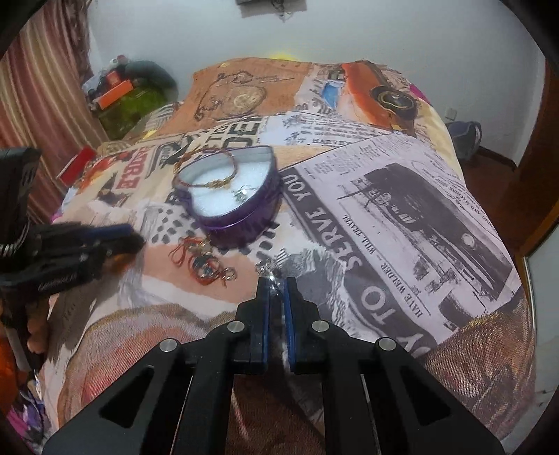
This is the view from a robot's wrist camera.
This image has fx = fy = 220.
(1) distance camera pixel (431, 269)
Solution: It's 4.6 in away.
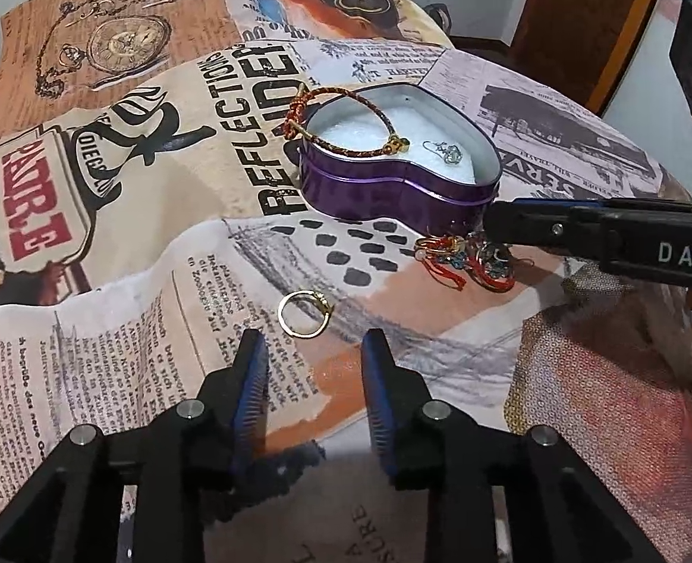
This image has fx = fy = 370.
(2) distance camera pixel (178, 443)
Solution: It's 2.5 in away.
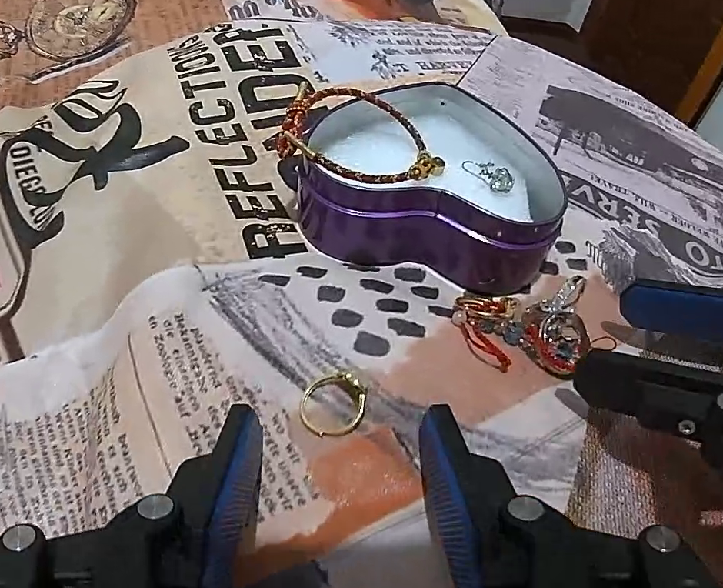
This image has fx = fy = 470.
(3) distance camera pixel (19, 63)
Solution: It's 13.4 in away.
